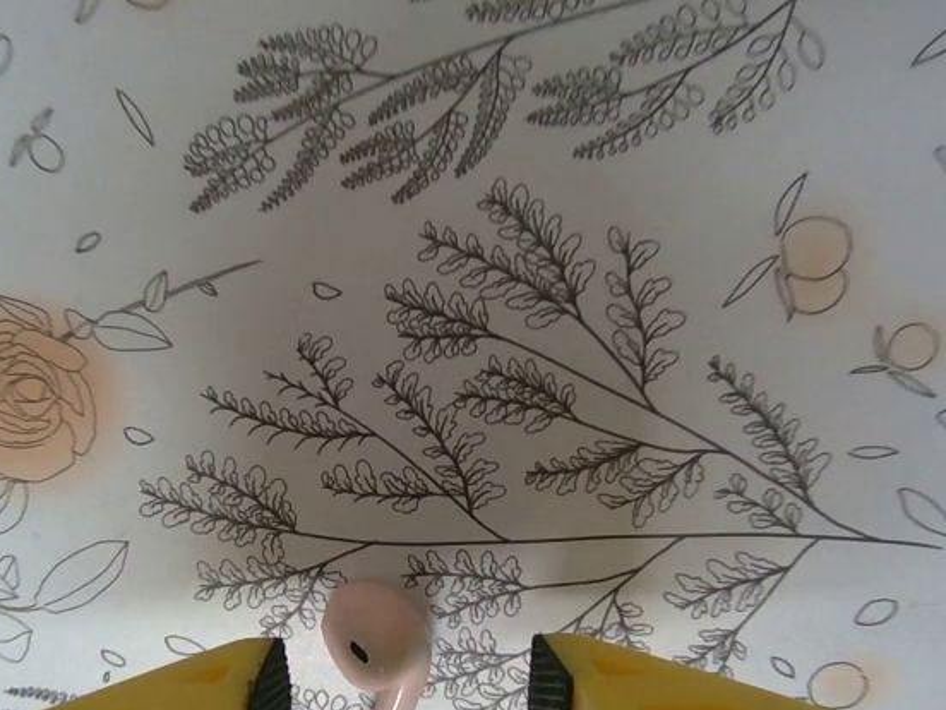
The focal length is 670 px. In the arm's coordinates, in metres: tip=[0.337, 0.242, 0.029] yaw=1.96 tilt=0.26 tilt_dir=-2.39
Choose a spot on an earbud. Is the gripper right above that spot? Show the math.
Earbud: at (376, 635)
Where the gripper would land: (417, 621)
Gap right in the picture ≈ -0.007 m
Gap up in the picture ≈ -0.001 m
Picture right, in the arm's axes = (cos(yaw), sin(yaw)) = (cos(1.96), sin(1.96)) = (-0.379, 0.925)
Picture up, in the arm's axes = (-sin(yaw), cos(yaw)) = (-0.925, -0.379)
Move = gap right · picture right + gap up · picture up = -0.007 · (-0.379, 0.925) + (-0.001) · (-0.925, -0.379) = (0.004, -0.006) m
Goal = tip + move = (0.337, 0.242) + (0.004, -0.006) = (0.341, 0.236) m
Distance to move = √(0.004² + (-0.006)²) = 0.007 m
Lined up (within 0.02 m)? 0.007 < 0.02, so yes
